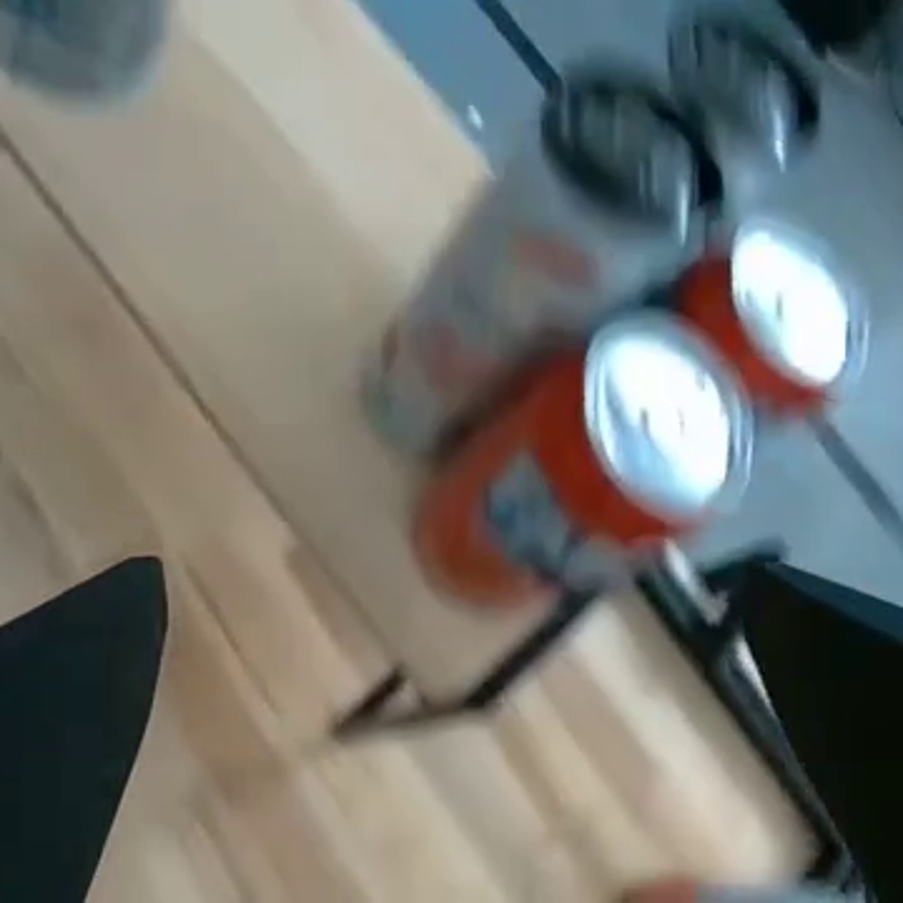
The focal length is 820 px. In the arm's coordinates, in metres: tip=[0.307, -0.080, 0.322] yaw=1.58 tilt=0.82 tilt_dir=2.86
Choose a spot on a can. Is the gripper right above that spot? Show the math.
Can: pixel (603, 462)
Going straight down, the gripper lands at: (223, 753)
Gap right in the picture ≈ 0.066 m
Gap up in the picture ≈ 0.055 m
Picture right, in the arm's axes = (cos(yaw), sin(yaw)) = (cos(1.58), sin(1.58)) = (-0.009, 1.000)
Picture up, in the arm's axes = (-sin(yaw), cos(yaw)) = (-1.000, -0.009)
Move = gap right × picture right + gap up × picture up = 0.066 × (-0.009, 1.000) + 0.055 × (-1.000, -0.009) = (-0.056, 0.066) m
Target = tip + move = (0.307, -0.080) + (-0.056, 0.066) = (0.251, -0.014) m
Distance to move = √((-0.056)² + 0.066²) = 0.087 m
Lined up (within 0.02 m)? 0.087 ≥ 0.02, so no
